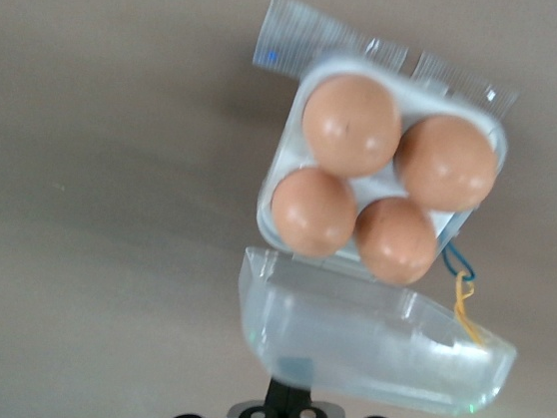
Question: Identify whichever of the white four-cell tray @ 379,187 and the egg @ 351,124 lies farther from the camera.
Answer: the white four-cell tray

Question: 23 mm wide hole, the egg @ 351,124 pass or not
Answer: no

